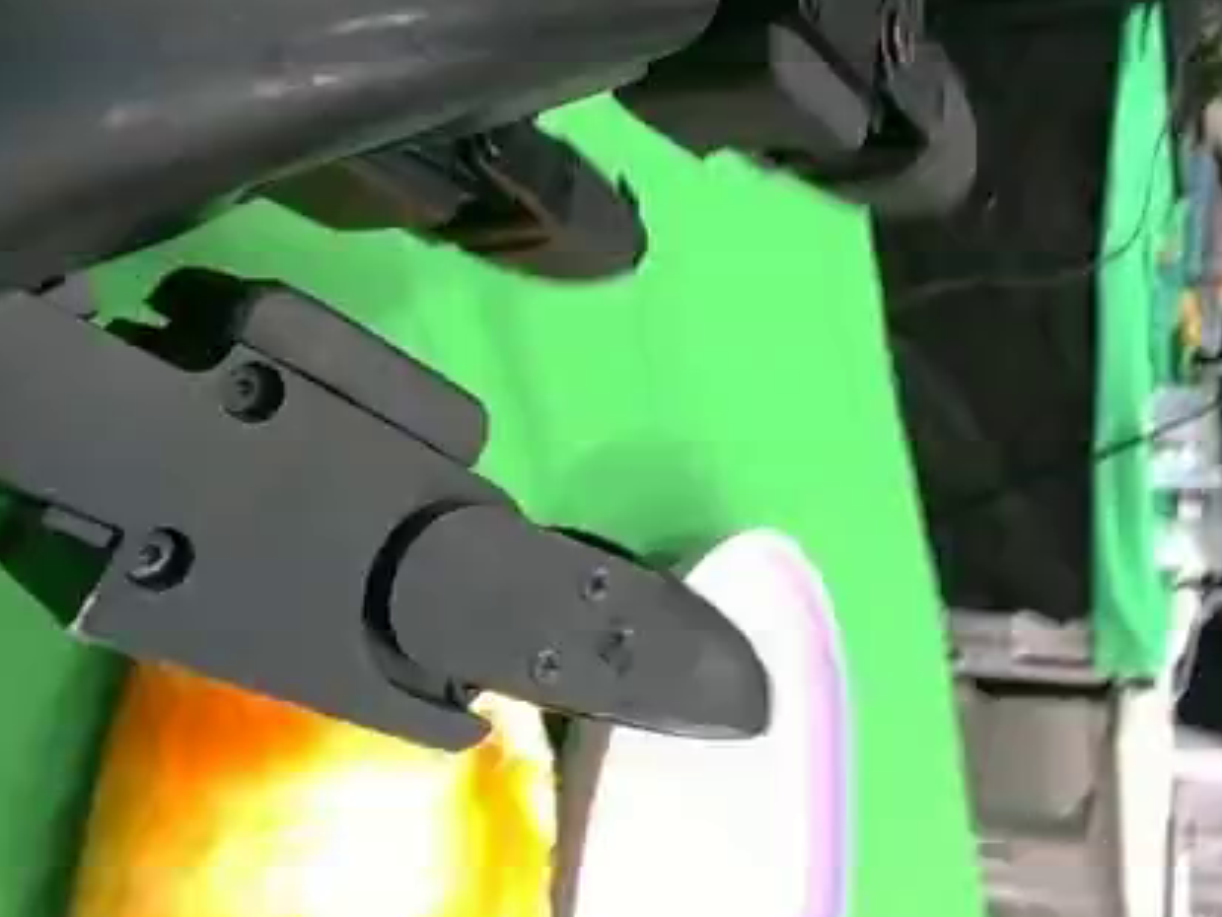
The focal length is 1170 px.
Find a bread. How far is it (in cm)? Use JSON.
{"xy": [300, 882], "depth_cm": 16.0}
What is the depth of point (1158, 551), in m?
1.15
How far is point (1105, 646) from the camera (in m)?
1.16
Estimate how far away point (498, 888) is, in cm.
18.9
